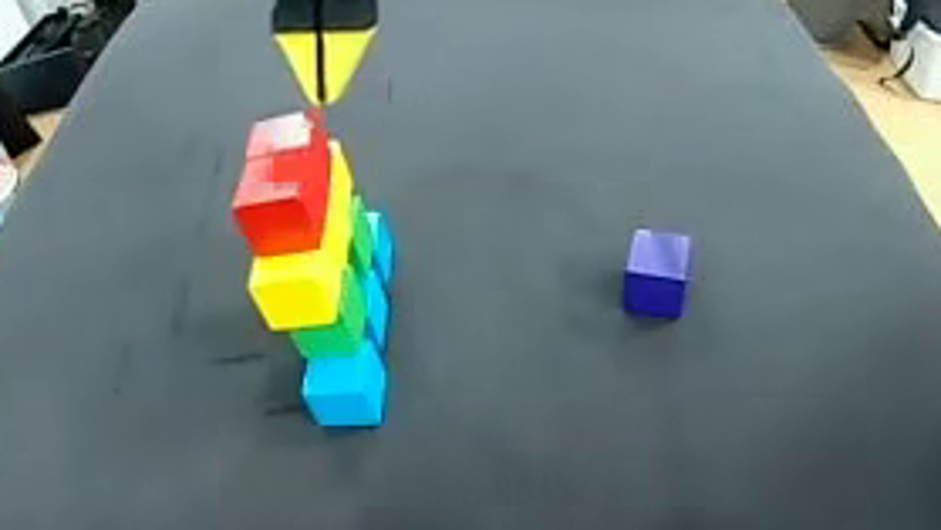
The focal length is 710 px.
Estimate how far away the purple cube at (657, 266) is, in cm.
35.1
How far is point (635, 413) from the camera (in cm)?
32.2
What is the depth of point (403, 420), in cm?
33.9
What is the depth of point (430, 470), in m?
0.321
